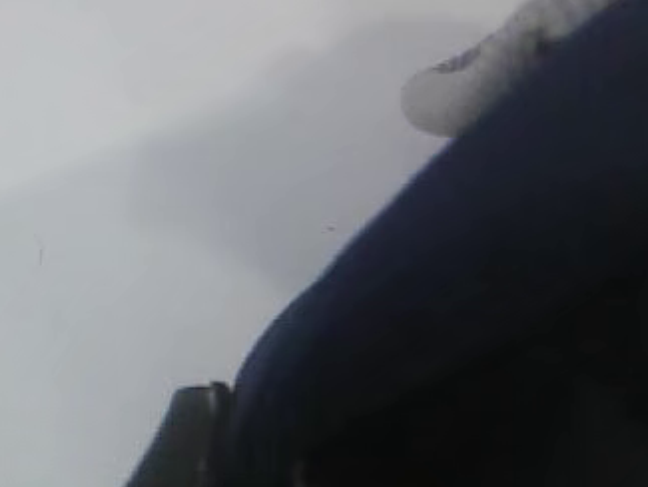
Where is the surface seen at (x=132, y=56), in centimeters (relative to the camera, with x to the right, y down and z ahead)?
(-7.6, -7.4, 38.1)

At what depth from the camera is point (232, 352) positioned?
0.306 meters

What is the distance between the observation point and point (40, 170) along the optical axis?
349 millimetres

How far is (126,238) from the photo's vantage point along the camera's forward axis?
13.02 inches

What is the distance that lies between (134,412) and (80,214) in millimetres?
79

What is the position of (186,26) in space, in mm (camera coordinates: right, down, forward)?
(-55, -88, 390)

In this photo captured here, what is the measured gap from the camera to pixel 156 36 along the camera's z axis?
0.387 m

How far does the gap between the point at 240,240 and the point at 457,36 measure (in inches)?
4.72

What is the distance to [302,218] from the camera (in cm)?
33.7

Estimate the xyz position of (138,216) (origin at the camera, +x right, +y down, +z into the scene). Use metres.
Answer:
(-0.064, -0.009, 0.336)

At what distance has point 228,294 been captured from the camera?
1.042 feet

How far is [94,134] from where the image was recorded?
0.358m

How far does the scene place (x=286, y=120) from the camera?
359 mm

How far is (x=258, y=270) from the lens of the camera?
325mm

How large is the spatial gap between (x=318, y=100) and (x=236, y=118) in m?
0.031
